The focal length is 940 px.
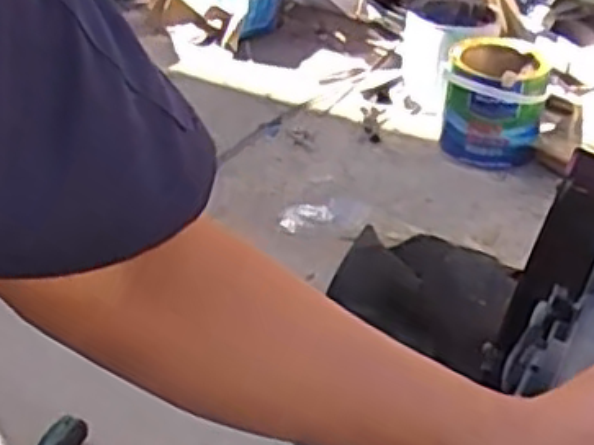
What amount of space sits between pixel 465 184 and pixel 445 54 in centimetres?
21.0

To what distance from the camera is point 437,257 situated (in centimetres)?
114.3

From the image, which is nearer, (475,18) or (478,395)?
(478,395)

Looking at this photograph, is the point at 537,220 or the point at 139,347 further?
the point at 537,220

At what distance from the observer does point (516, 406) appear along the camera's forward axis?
1.540ft

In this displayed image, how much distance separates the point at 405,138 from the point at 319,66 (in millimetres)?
335

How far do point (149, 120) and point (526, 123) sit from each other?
1.105 meters

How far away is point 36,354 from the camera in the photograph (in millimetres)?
980

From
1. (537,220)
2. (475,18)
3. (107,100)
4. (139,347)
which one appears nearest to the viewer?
(107,100)

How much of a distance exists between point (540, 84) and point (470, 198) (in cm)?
18.6

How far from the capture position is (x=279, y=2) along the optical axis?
1.802 metres

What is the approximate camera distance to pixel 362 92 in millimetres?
1571

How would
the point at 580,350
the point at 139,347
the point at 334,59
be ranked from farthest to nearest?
the point at 334,59 > the point at 580,350 > the point at 139,347

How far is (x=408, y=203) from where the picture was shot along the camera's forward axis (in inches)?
52.36

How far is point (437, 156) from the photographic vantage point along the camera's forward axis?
143.4 centimetres

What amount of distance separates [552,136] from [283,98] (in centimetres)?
48.6

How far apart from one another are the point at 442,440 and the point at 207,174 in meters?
0.193

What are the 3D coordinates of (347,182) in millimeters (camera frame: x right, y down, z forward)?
(74, -59, 1372)

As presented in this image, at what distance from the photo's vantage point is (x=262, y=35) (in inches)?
69.64

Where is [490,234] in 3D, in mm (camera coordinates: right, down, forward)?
(252, 16, 1229)

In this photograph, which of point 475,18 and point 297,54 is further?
point 297,54

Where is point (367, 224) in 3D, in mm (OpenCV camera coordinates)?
(89, 3, 1197)

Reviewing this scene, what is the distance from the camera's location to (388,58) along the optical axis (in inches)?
67.30
